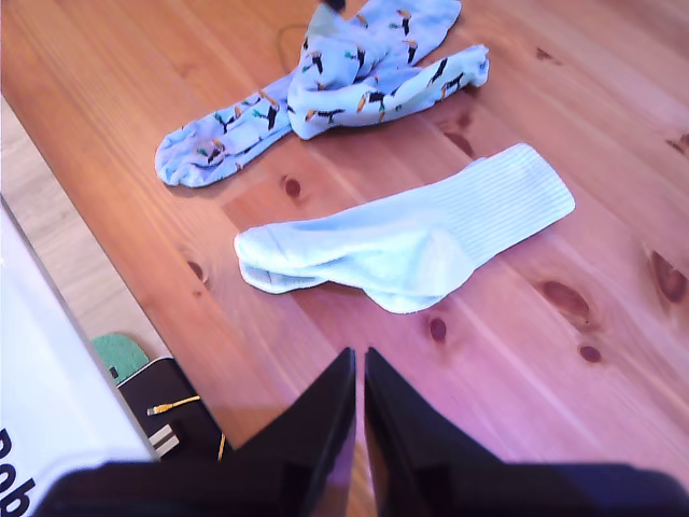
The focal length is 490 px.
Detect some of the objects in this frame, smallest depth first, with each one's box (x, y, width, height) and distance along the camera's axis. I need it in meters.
1. light blue sock: [235, 144, 340, 169]; 0.325 m
2. light blue sock: [155, 0, 333, 186]; 0.421 m
3. green fabric item: [92, 334, 57, 51]; 1.105 m

